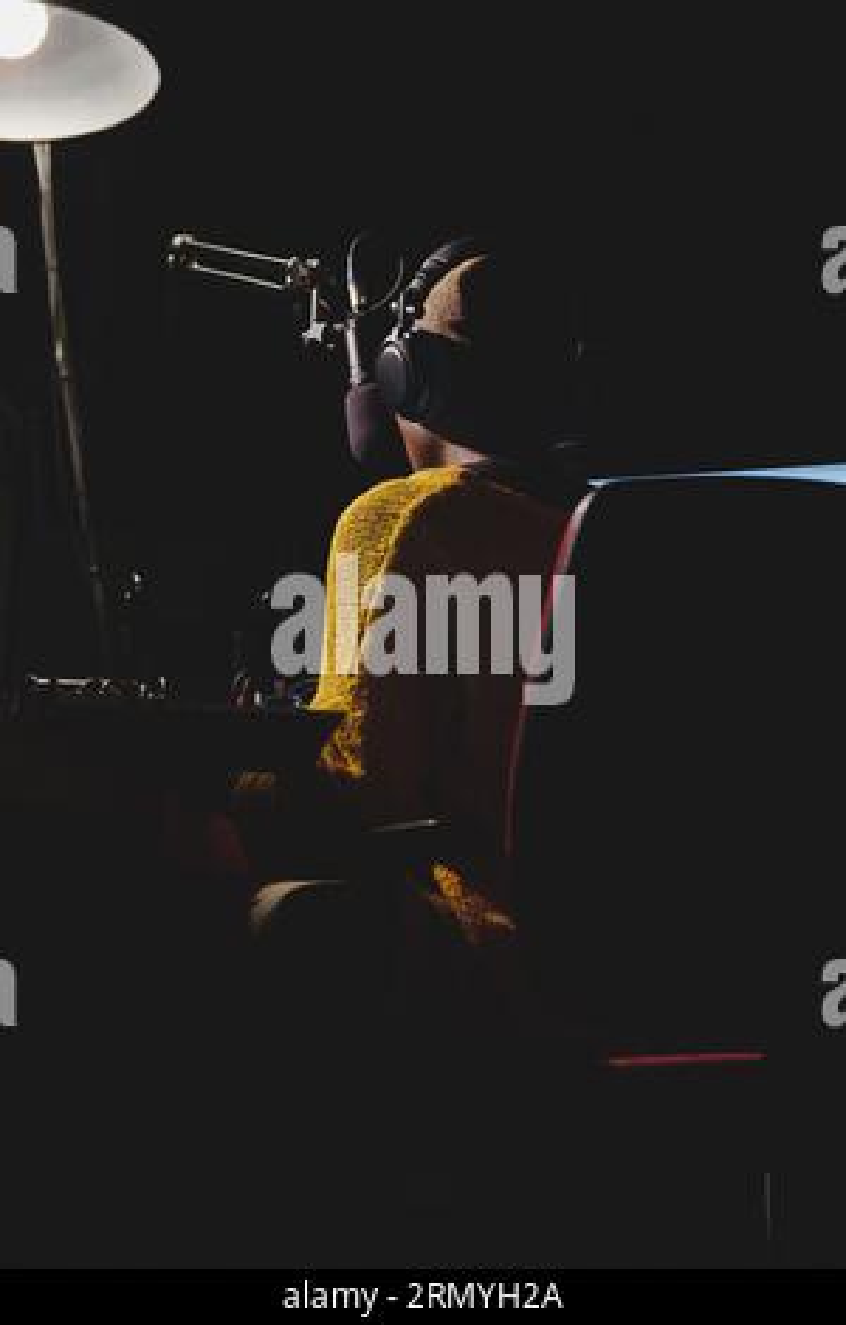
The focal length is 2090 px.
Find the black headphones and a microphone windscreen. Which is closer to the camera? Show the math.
Black headphones: pixel (421, 353), depth ~ 227.0 cm
Microphone windscreen: pixel (373, 432), depth ~ 259.3 cm
Depths: 227.0 < 259.3
Closer to the camera: black headphones
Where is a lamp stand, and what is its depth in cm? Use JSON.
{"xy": [69, 404], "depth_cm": 260.9}
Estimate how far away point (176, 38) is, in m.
3.52
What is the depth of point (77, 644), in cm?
305.3
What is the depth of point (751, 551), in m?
1.85
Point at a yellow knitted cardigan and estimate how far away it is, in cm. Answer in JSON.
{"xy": [427, 711], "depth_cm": 206.3}
